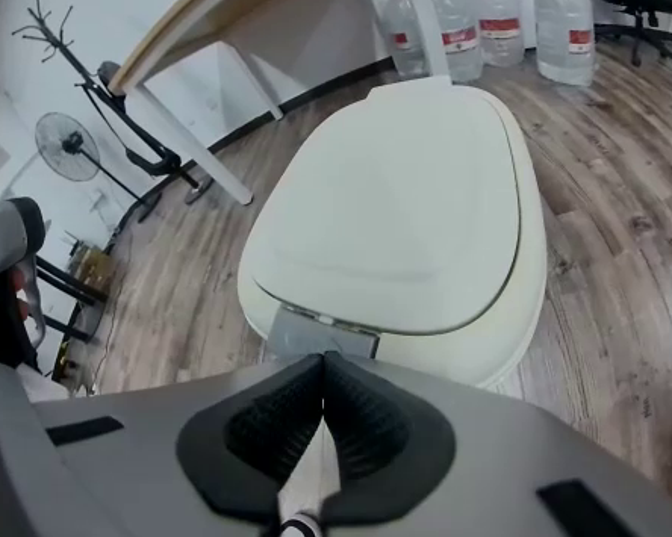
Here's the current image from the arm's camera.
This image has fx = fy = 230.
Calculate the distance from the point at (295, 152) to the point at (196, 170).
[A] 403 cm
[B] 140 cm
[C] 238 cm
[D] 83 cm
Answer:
B
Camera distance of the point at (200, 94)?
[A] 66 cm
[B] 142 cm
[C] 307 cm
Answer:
B
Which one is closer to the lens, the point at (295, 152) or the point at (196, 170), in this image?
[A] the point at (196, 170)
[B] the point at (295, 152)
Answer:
B
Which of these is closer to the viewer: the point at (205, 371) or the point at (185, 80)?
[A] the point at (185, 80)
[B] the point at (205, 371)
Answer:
B
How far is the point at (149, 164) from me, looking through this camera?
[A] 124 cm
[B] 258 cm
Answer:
A
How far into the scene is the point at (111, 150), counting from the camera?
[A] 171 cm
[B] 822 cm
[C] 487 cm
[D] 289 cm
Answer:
A
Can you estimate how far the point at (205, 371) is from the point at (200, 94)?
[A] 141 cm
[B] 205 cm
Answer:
B
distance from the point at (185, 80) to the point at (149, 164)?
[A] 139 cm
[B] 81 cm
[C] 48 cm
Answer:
B
